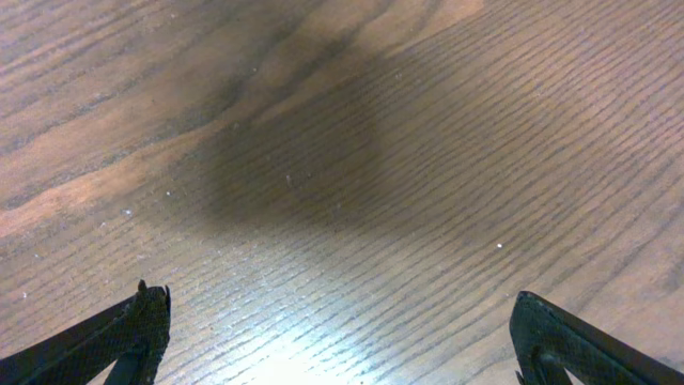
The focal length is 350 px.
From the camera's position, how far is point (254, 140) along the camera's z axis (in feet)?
0.578

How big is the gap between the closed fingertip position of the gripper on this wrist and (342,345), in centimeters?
8.5

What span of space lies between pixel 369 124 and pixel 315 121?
2.8 cm

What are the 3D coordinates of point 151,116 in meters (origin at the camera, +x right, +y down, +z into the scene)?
(-0.095, -0.038, 0.175)

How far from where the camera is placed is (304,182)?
0.175m

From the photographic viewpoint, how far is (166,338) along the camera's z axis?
0.312 feet

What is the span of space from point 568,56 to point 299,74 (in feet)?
0.481

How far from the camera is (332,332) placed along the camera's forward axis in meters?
0.170

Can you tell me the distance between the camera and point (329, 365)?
168mm

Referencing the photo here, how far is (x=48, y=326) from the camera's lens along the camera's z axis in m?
0.164

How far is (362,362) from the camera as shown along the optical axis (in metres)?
0.169

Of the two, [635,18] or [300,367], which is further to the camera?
[635,18]

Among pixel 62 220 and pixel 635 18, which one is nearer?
pixel 62 220

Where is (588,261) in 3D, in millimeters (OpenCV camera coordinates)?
(130, 37, 179)

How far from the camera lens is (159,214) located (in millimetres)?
171

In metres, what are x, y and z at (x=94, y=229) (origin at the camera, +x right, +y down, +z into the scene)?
(-0.120, 0.019, 0.168)

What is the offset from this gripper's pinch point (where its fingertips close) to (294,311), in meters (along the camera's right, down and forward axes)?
(-0.022, 0.024, 0.075)

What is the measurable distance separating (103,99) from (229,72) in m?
0.065

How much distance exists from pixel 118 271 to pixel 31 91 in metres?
0.101

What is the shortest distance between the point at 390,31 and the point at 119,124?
148 millimetres

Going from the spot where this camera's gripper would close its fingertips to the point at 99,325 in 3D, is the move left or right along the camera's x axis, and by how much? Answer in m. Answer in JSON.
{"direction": "left", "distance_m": 0.049}

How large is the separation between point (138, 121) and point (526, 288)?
0.705ft

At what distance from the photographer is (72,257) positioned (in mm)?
167

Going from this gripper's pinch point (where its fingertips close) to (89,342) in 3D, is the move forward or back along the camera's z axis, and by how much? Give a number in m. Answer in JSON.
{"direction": "back", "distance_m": 0.029}
